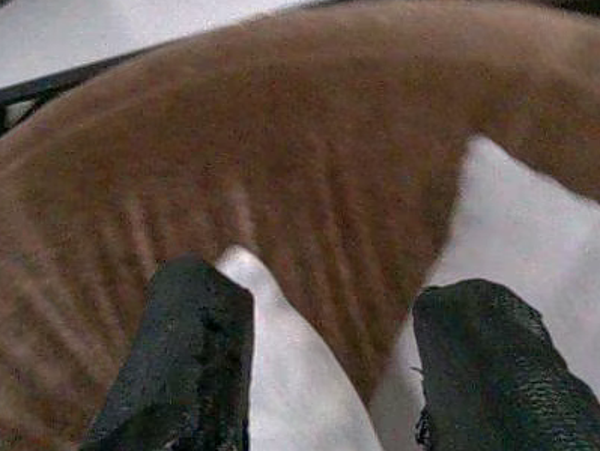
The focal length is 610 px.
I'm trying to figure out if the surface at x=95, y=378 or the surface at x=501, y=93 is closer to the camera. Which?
the surface at x=501, y=93
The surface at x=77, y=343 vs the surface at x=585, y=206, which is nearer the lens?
the surface at x=585, y=206
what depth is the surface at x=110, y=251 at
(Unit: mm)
546 mm
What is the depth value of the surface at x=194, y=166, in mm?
520 mm
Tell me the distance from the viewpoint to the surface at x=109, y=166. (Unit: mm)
541 mm
